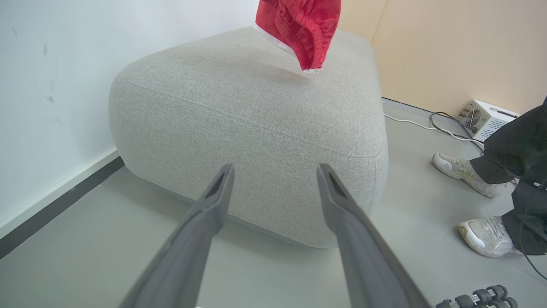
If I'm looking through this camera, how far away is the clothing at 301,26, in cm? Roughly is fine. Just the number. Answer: 32
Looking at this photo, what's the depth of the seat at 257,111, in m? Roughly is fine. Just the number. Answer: 0.33
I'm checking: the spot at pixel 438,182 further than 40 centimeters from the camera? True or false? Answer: true
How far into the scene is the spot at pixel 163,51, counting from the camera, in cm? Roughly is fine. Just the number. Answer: 42
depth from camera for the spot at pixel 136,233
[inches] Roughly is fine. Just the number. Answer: 18
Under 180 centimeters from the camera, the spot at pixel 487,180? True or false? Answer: true
